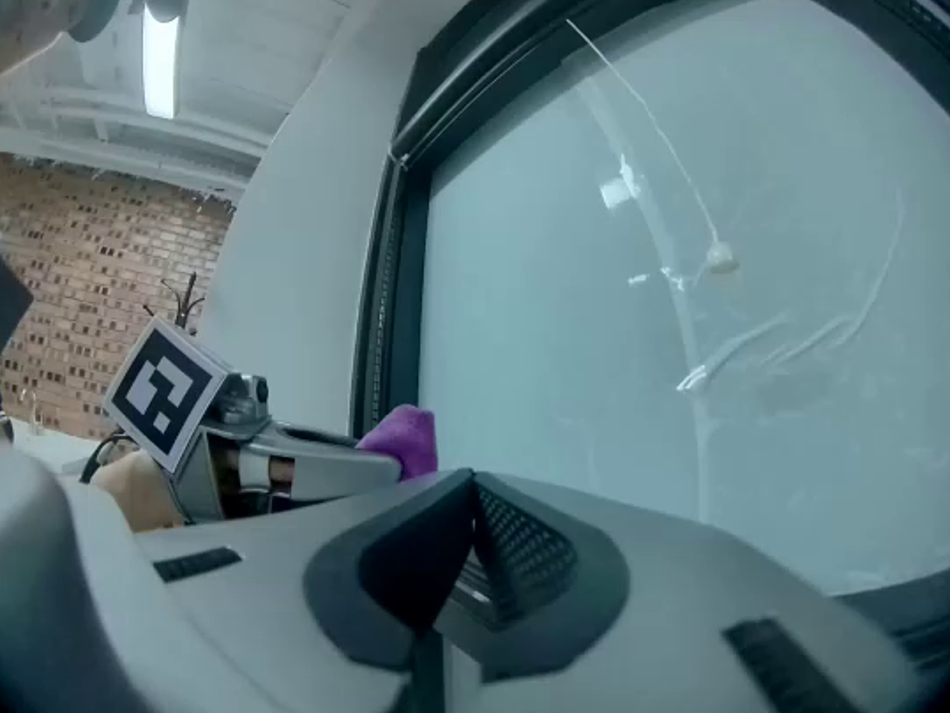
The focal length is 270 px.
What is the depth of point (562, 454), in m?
0.248
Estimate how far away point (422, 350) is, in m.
0.464
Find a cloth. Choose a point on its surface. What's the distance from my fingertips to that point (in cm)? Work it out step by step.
Where the fingertips would meet: at (449, 466), depth: about 10.7 cm
Cloth: at (401, 436), depth: about 19.2 cm
Forward = object depth - fingertip depth = 19.2 - 10.7 = 8.5 cm
Right of the fingertips: about -4.2 cm
Down from the fingertips: about 1.9 cm
Distance = sqrt(forward^2 + right^2 + down^2) = sqrt(8.5^2 + (-4.2)^2 + 1.9^2) = 9.7 cm
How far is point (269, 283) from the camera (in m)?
0.393
